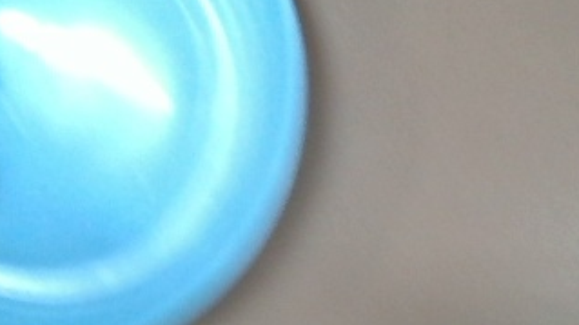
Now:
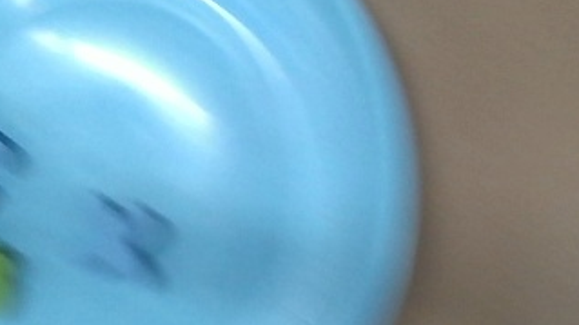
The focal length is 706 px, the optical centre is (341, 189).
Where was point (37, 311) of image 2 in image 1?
out of view
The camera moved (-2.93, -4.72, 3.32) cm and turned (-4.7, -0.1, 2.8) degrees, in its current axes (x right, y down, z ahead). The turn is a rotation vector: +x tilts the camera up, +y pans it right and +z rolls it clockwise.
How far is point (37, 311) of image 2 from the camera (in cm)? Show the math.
Match in image 1: out of view, so can't triangulate
Depth by eye ≈ 22.4 cm
